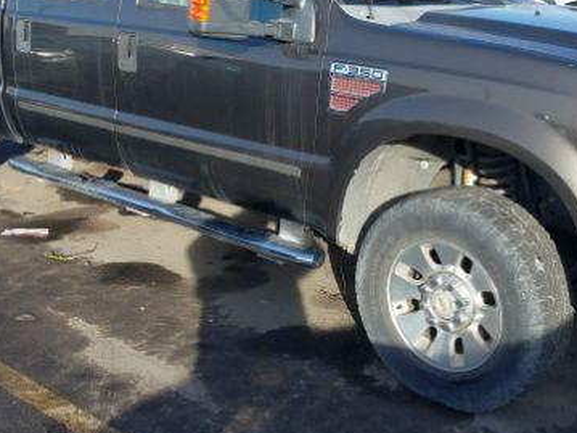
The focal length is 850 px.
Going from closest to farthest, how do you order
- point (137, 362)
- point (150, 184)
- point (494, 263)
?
point (494, 263)
point (137, 362)
point (150, 184)

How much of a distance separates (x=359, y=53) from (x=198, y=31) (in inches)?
29.1

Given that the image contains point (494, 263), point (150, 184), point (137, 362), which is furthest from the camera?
point (150, 184)

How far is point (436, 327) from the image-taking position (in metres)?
3.45

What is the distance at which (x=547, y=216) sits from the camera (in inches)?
145

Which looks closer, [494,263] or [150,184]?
[494,263]

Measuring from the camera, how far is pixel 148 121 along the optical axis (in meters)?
4.32

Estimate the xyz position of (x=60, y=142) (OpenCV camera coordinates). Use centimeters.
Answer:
(-133, -43, 499)

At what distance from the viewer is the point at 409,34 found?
10.7 feet

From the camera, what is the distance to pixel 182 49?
402 cm

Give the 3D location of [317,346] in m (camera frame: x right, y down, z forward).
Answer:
(0.14, 0.60, 3.99)

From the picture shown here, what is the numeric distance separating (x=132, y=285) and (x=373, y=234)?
68.4 inches

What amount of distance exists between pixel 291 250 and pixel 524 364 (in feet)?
3.92

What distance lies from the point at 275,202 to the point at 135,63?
1045 mm

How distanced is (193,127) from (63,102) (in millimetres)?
1064

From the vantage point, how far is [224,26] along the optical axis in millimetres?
3554

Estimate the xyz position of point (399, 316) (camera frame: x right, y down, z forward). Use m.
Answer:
(0.46, 0.41, 3.53)

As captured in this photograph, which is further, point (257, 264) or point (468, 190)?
point (257, 264)

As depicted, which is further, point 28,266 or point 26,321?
point 28,266

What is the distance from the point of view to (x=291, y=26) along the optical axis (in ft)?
11.5

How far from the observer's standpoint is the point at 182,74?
4.06 m

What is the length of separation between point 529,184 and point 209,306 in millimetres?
1794

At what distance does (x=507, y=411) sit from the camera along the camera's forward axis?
3435mm
